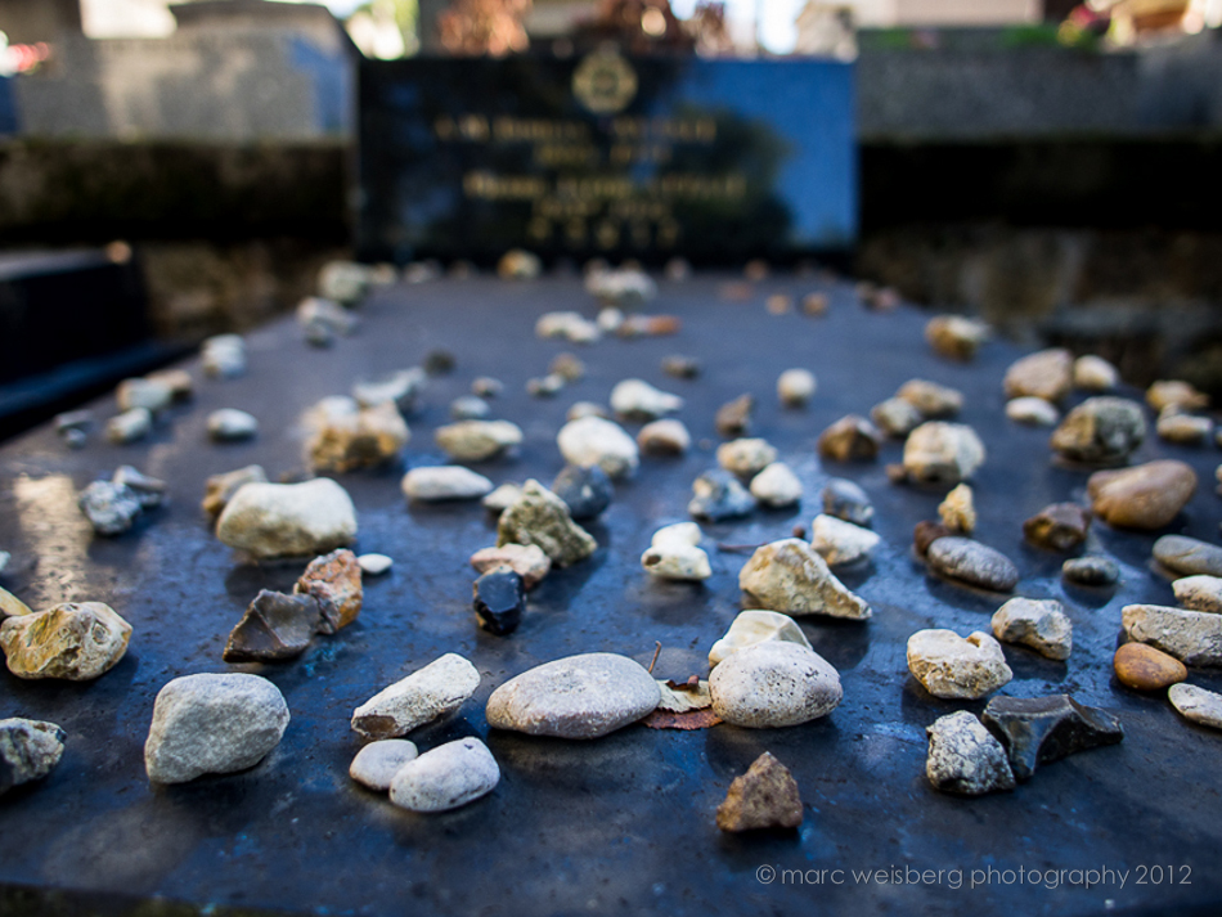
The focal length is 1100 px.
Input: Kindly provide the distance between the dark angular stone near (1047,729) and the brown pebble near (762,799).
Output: 102 millimeters
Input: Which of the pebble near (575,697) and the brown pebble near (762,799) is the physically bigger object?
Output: the pebble
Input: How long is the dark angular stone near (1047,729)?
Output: 44 millimeters
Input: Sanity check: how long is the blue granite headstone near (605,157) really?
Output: 659 millimeters
